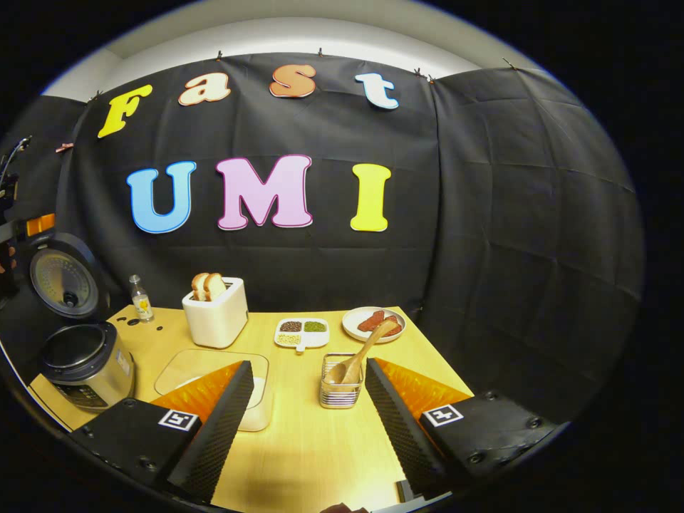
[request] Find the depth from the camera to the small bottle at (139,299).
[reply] That's 51.6 cm.
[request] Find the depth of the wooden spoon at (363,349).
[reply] That's 38.4 cm.
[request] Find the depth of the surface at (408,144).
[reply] That's 95.1 cm.
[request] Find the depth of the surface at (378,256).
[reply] That's 98.0 cm.
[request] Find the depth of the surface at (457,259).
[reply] That's 97.7 cm.
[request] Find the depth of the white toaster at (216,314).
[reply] That's 49.4 cm.
